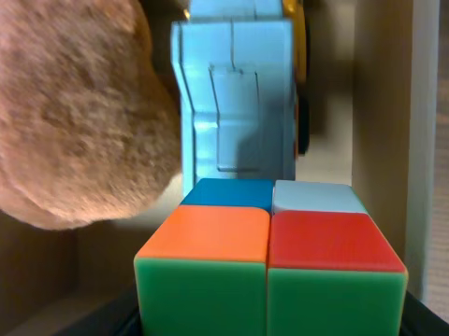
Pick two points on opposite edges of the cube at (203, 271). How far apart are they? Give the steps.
Physical size ≈ 2.4 cm
Edge pixels: (134, 269), (264, 273)
Apparent size = √((264 − 134)² + (273 − 269)²) = 130 px
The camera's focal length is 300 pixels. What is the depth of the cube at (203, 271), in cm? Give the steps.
Distance = focal length × physical size / apparent size = 300 × 2.4 / 130 = 5.5 cm
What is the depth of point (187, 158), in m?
0.122
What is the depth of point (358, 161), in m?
0.168
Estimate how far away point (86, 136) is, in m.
0.109
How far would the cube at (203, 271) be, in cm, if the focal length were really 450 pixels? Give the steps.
Distance = focal length × physical size / apparent size = 450 × 2.4 / 130 = 8.3 cm
